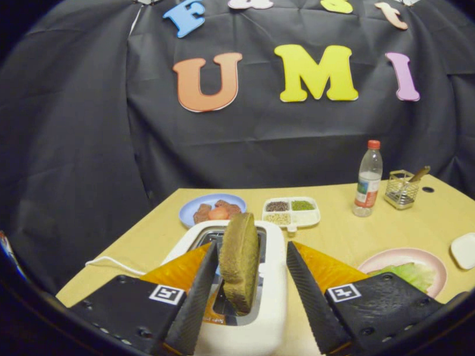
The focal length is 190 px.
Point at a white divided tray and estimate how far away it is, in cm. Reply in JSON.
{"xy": [291, 212], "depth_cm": 49.8}
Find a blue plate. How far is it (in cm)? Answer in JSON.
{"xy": [196, 204], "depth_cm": 58.3}
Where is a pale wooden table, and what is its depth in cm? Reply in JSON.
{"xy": [345, 234], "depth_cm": 38.4}
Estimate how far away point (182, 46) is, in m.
0.678
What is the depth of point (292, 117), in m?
0.757
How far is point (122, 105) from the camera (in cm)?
67.1
